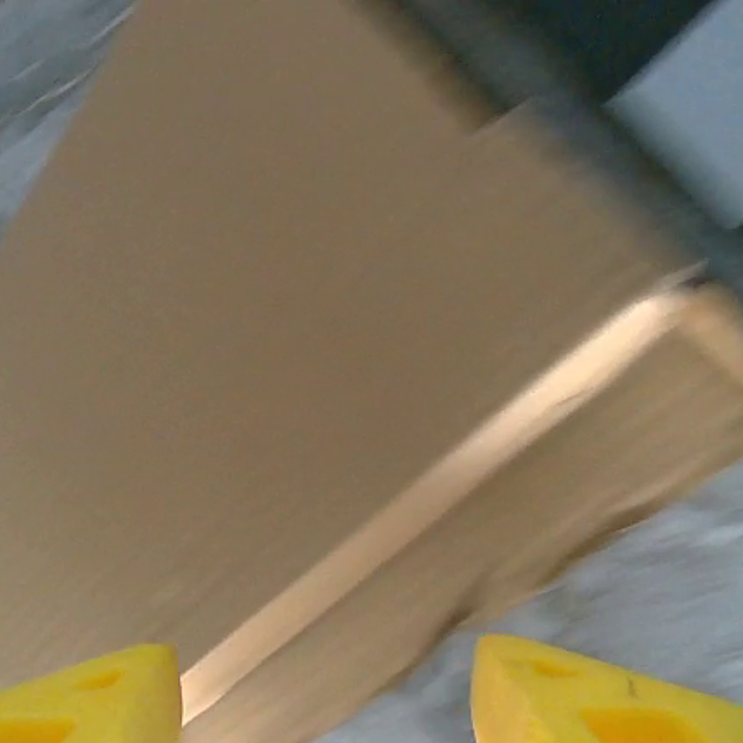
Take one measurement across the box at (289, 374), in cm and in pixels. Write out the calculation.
Actual size ≈ 20.8 cm
Edges: (95, 83), (456, 625)
Size in pixels = √((456 - 95)² + (625 - 83)²) = 651 px
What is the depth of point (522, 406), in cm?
15.8
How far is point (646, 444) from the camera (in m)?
0.195
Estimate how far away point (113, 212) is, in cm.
20.2
